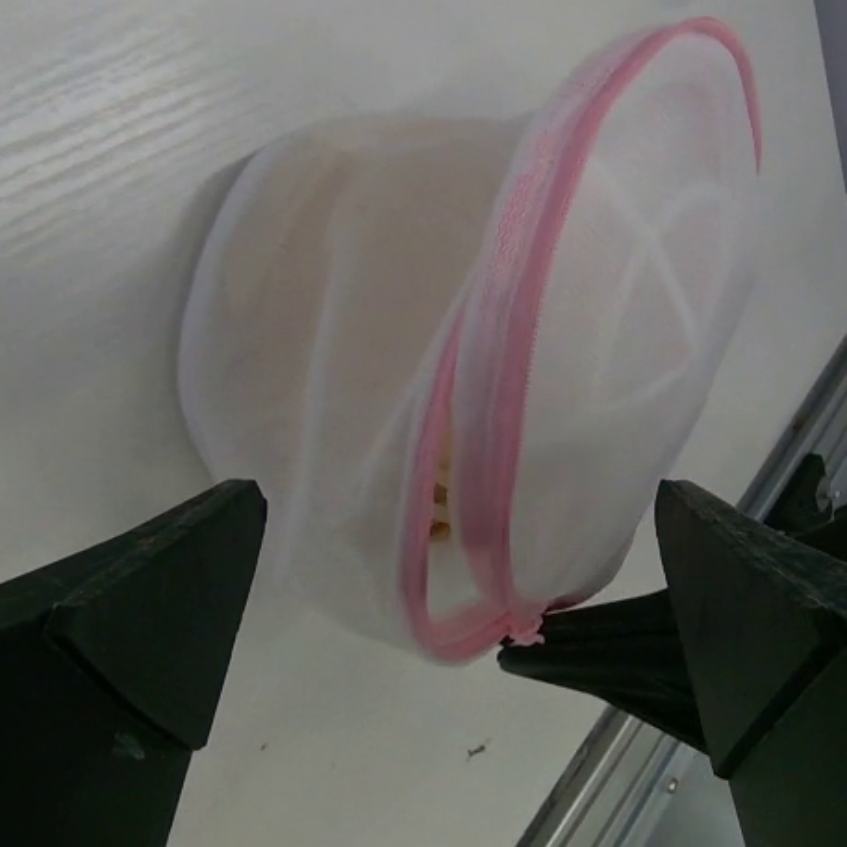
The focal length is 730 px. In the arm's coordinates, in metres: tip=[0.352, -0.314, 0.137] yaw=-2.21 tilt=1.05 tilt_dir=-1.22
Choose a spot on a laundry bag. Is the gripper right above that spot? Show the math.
Laundry bag: at (629, 310)
Spot straight below the gripper: (425, 485)
Gap right in the image ≈ 0.051 m
Gap up in the image ≈ 0.038 m
Image right, in the arm's axes = (cos(yaw), sin(yaw)) = (cos(-2.21), sin(-2.21)) = (-0.597, -0.803)
Image up, in the arm's axes = (-sin(yaw), cos(yaw)) = (0.803, -0.597)
Move = gap right × image right + gap up × image up = 0.051 × (-0.597, -0.803) + 0.038 × (0.803, -0.597) = (0.000, -0.064) m
Target = tip + move = (0.352, -0.314) + (0.000, -0.064) = (0.352, -0.378) m
Distance to move = √(0.000² + (-0.064)²) = 0.064 m
Lined up (within 0.02 m)? 0.064 ≥ 0.02, so no
